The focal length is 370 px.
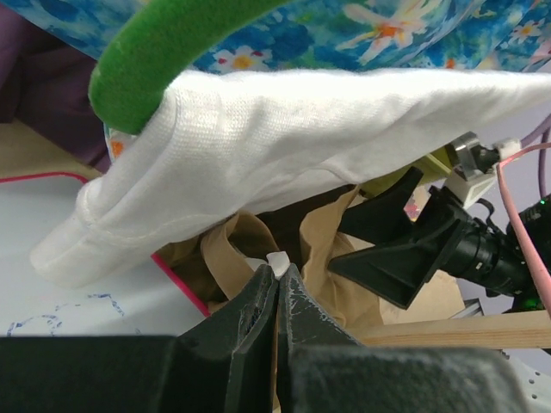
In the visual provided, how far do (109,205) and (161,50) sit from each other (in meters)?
0.059

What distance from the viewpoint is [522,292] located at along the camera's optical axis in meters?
0.349

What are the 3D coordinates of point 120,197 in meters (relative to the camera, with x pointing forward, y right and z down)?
(0.112, -0.046, -0.003)

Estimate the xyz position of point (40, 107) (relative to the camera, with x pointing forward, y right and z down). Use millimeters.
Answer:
(370, -226, -96)

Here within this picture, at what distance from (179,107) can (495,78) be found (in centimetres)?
17.9

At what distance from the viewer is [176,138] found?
0.089 m

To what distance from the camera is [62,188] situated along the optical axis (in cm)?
35.6

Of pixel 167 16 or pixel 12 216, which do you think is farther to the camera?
pixel 12 216

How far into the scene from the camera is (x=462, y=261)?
13.45 inches

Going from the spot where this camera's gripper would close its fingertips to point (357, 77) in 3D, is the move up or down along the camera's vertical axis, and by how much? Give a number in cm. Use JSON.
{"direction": "up", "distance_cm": 7.1}

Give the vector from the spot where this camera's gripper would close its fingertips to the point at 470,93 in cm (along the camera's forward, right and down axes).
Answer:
(2.8, 9.4, -8.2)

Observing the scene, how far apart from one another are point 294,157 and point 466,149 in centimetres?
22.9

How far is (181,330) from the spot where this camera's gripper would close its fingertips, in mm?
130

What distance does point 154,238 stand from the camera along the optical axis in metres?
0.139

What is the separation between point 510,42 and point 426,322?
21.5 centimetres

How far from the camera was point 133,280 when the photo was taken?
0.273 meters

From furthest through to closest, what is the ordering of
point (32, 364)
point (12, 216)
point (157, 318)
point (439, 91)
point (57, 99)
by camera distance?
point (57, 99) → point (12, 216) → point (157, 318) → point (439, 91) → point (32, 364)

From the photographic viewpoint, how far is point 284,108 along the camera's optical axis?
104 millimetres

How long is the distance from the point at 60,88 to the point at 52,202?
0.110 metres

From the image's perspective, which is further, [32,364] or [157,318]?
[157,318]

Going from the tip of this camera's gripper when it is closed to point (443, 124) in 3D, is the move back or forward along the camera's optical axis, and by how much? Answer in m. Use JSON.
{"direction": "forward", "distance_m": 0.063}

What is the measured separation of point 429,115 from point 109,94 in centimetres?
15.8

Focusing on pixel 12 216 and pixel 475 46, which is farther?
pixel 12 216

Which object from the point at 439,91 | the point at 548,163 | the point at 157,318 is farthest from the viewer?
the point at 548,163

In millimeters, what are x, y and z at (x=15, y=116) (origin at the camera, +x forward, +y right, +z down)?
(381, -257, -89)

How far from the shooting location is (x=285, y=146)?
116mm

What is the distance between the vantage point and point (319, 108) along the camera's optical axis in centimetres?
11.3
